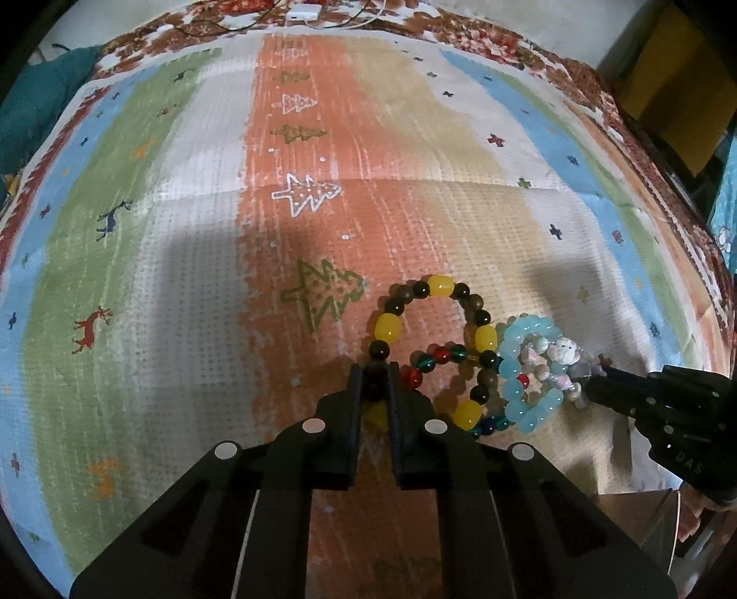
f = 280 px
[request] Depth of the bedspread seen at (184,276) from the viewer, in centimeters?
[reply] It's roughly 12.6 centimeters from the lens.
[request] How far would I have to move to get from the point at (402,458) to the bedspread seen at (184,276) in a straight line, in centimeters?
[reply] Best guess: 13.5 centimeters.
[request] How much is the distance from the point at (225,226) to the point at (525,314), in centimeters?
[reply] About 18.8 centimeters.
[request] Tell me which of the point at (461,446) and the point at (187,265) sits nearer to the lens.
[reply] The point at (461,446) sits closer.
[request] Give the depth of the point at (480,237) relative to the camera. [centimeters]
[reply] About 17.6 centimeters from the camera.
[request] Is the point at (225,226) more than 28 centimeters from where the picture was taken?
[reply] Nope
